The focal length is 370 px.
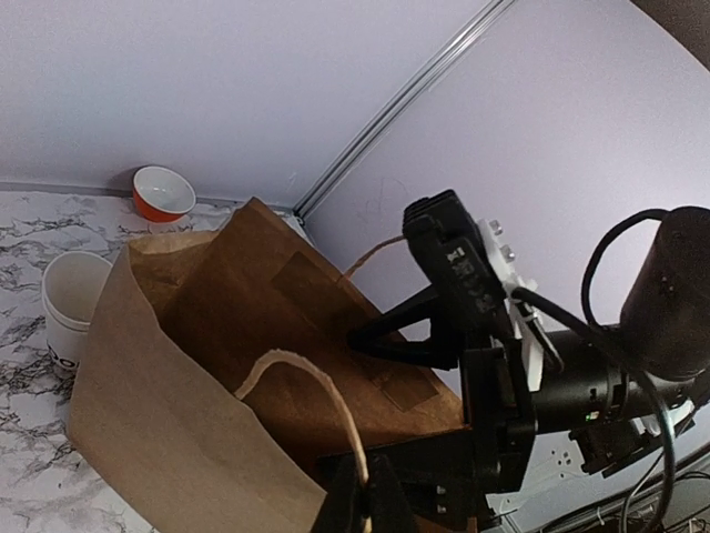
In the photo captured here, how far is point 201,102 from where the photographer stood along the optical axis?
542 mm

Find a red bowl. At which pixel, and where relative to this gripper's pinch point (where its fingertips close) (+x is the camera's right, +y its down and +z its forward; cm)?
(163, 191), offset (-35.5, -19.9, 50.2)

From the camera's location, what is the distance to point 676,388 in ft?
0.456

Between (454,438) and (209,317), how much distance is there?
230mm

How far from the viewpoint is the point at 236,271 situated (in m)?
0.279

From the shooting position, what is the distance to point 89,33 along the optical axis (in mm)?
329

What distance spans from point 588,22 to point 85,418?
40.42 inches

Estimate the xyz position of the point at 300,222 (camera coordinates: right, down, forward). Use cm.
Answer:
(-15.5, -12.9, 93.2)

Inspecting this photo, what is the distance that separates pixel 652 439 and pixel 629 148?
1.761ft

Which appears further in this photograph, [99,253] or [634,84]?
[634,84]

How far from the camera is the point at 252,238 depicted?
10.41 inches

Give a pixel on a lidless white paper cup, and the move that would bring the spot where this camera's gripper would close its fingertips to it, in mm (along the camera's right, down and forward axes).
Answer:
(70, 302), offset (-307, -23, 219)

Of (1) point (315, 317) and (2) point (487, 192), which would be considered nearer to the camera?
(1) point (315, 317)

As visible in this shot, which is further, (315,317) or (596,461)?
(596,461)

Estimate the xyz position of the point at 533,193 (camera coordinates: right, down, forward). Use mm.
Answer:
(340, -159, 682)

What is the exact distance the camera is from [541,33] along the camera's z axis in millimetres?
635

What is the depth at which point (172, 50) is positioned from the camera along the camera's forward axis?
17.01 inches

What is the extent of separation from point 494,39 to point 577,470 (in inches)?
32.88

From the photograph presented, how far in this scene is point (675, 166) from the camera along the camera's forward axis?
51.7 cm
